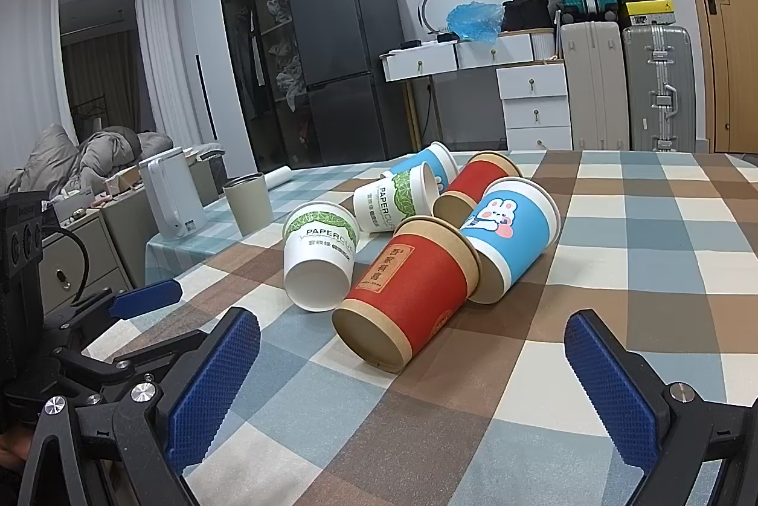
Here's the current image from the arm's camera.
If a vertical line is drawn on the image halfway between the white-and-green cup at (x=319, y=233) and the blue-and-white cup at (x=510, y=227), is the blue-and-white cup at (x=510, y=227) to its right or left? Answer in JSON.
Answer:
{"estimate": "right"}
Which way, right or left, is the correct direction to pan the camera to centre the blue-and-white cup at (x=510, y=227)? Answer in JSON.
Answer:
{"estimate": "right"}
